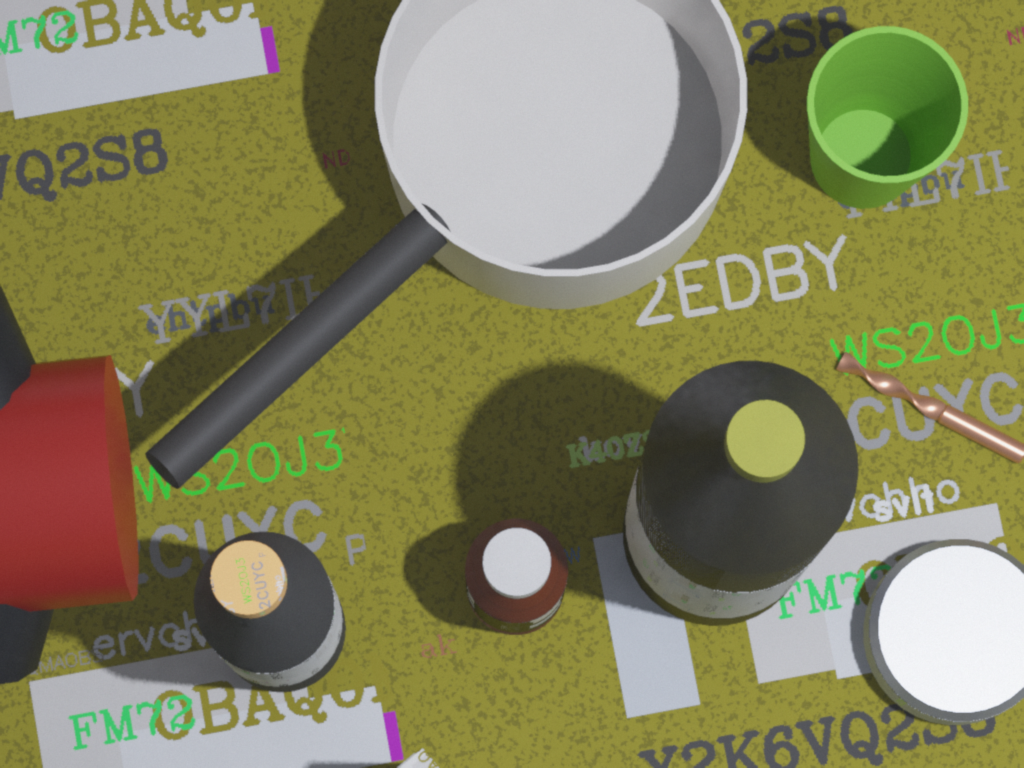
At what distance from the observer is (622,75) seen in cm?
166.5

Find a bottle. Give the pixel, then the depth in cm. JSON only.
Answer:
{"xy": [270, 611], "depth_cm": 141.1}

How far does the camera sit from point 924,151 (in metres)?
1.628

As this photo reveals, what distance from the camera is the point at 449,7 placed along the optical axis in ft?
5.415

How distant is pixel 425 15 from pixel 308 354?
0.190m

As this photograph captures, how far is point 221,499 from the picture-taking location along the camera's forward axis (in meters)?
1.635

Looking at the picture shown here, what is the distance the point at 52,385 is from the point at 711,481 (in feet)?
0.884

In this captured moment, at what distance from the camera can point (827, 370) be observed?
5.403 ft

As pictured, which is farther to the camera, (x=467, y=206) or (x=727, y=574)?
(x=467, y=206)

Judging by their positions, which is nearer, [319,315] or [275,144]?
[319,315]

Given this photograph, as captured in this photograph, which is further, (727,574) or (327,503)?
(327,503)

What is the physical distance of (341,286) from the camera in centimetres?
154.8

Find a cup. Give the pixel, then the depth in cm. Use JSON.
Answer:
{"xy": [883, 114], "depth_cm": 166.3}

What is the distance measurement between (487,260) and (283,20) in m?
0.195

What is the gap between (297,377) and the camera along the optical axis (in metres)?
1.540

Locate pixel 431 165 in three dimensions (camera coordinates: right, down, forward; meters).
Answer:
(-0.039, -0.105, 1.658)

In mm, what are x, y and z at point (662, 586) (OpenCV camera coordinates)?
(68, 91, 1552)

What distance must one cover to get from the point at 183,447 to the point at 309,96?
231 mm

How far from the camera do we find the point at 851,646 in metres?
1.626
